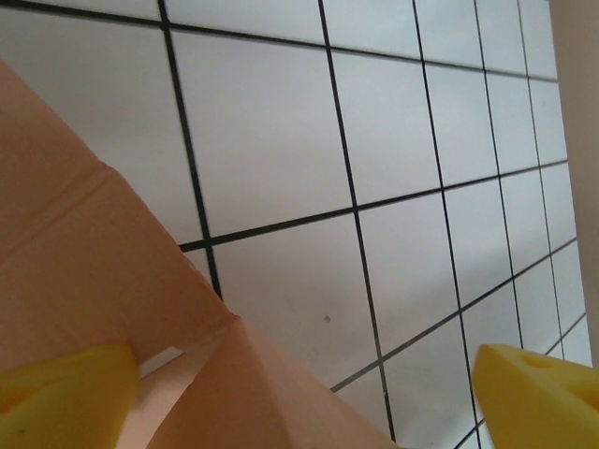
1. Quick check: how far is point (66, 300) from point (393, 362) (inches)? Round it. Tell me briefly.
Looks like 8 inches.
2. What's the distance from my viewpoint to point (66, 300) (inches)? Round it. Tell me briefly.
3 inches, roughly.
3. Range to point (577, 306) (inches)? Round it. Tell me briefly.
Roughly 18 inches.
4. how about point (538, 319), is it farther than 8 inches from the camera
Yes
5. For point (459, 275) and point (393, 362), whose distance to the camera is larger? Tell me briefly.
Point (459, 275) is more distant.
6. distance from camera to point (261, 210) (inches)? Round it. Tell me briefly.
Approximately 8 inches.
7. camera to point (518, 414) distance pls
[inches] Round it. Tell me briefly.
The depth is 3 inches.
